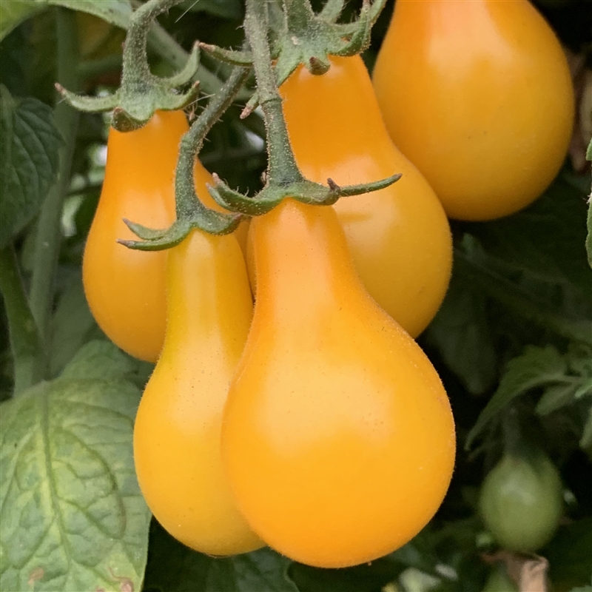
### Give me the range from the camera to the green calyx at (291, 192). I need it in mm.
144 mm

### which is nearer, the spot at (418, 227) or the ripe yellow tomato at (331, 404)
the ripe yellow tomato at (331, 404)

### How much greater is the camera distance to the fuzzy stem at (62, 182) than to the tomato stem at (195, 146)? I need it in mm.
67 mm

### Say how far the green calyx at (291, 192) is from the ripe yellow tomato at (331, 404). I need it in mm.
29 mm

